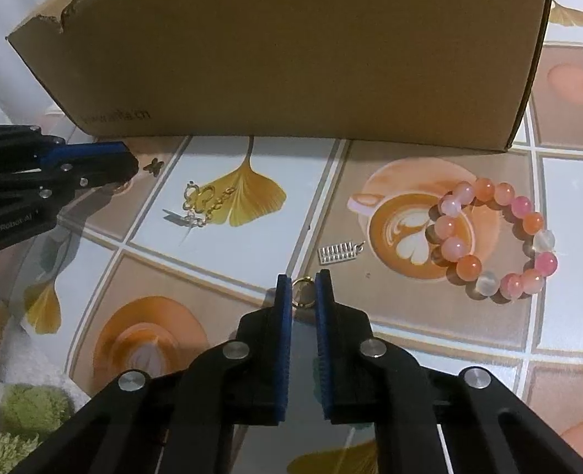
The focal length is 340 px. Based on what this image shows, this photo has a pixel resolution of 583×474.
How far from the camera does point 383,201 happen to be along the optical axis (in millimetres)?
142

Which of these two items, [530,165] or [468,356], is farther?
[530,165]

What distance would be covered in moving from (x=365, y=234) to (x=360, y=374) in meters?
0.07

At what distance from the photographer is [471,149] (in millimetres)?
142

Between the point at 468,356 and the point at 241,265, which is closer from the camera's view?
the point at 468,356

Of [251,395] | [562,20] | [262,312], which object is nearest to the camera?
[251,395]

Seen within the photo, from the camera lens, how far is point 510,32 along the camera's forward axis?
0.08m

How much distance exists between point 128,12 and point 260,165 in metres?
0.10

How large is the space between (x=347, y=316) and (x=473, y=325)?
0.167ft

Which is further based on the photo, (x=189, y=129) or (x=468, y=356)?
(x=189, y=129)

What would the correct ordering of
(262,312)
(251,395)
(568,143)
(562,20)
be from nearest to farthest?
(251,395) → (262,312) → (568,143) → (562,20)

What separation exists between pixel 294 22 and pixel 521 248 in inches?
4.91

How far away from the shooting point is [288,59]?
0.410 feet

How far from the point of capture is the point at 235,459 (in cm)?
10.6

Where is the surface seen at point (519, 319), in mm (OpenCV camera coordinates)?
(84, 33, 103)

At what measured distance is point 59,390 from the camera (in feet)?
0.44

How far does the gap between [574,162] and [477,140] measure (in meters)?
0.05

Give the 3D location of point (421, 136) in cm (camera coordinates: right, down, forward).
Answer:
(6.1, -4.6, 14.5)

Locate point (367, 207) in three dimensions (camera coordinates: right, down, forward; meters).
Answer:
(0.032, -0.012, 0.143)

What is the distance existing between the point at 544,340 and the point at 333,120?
5.21 inches

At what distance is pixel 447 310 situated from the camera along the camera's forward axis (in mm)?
114

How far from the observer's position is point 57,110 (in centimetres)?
28.6

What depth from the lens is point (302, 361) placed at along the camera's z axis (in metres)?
0.12
